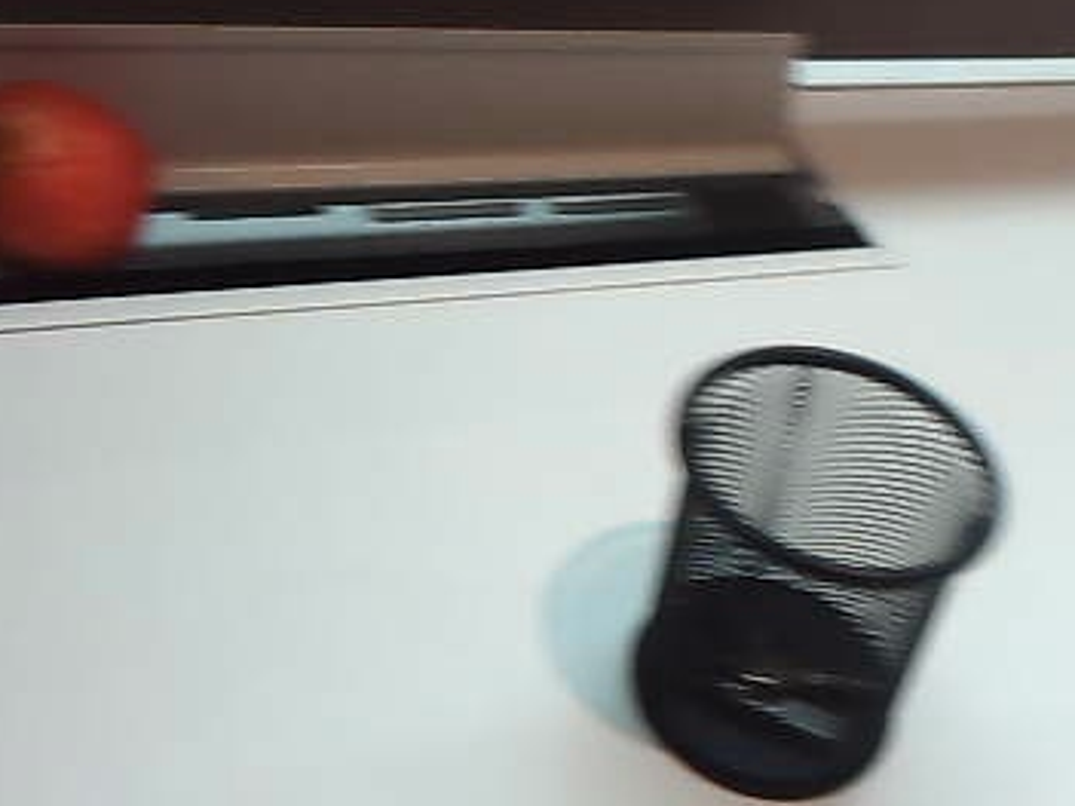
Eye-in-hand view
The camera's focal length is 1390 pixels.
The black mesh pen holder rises 3.8 inches from the table.
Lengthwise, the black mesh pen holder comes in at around 4.9 inches.
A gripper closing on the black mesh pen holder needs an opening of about 2.9 inches.
